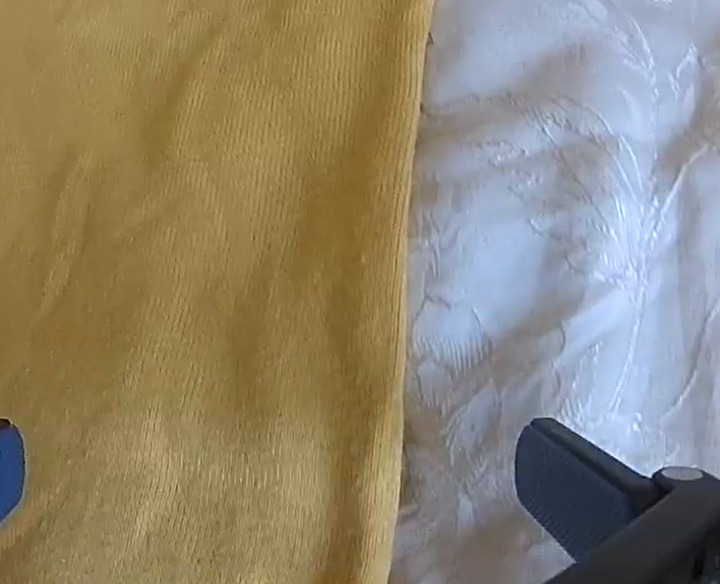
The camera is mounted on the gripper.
(1) How far is the surface at (386, 536) from where the picture was taken, in centimeters?
Solution: Its depth is about 17.3 centimetres.
(2) Estimate how far from the lens the garment at (265, 44) is. In centimeters, please.
Solution: Roughly 21.4 centimetres from the viewpoint.
(3) What distance is the surface at (360, 222) from the camera at, in centimeters?
Solution: Somewhere near 18.8 centimetres.
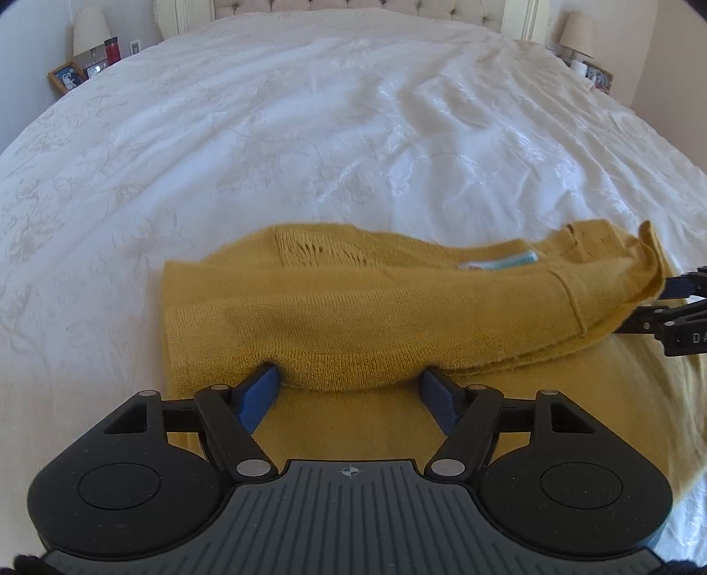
(4) How far is the white embroidered bedspread at (309, 132) from where the picture was taken, in centimeters?
Solution: Its depth is about 29.6 centimetres.
(5) Estimate how far from the lens the mustard-yellow knitted sweater at (397, 319) is. In centimeters, please.
Solution: Roughly 14.8 centimetres from the viewpoint.
(6) What distance is the surface at (442, 405) from the camera at, in centimeters?
Solution: Somewhere near 11.0 centimetres.
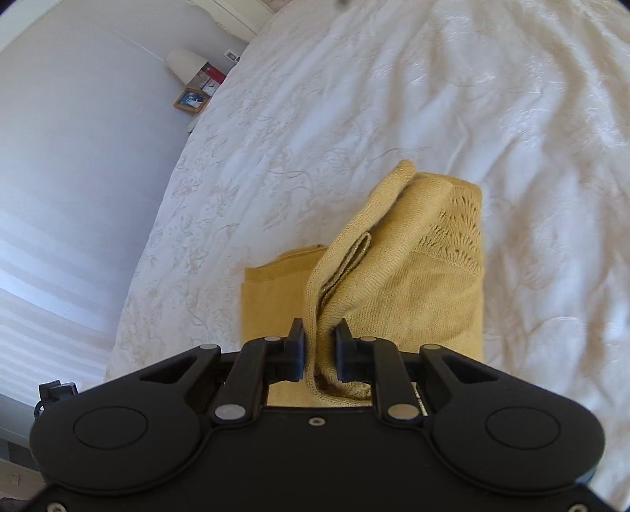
(7) How far is the surface at (301, 112) from where the picture was taken, in centimeters?
Solution: Its depth is about 48.1 centimetres.
(8) Estimate how far from the lens the surface at (547, 343) is. In centimeters, please.
Solution: Roughly 15.1 centimetres from the viewpoint.
(9) What distance is the lamp at (185, 63) from the camera at, in centimeters?
Solution: Somewhere near 131.5 centimetres.
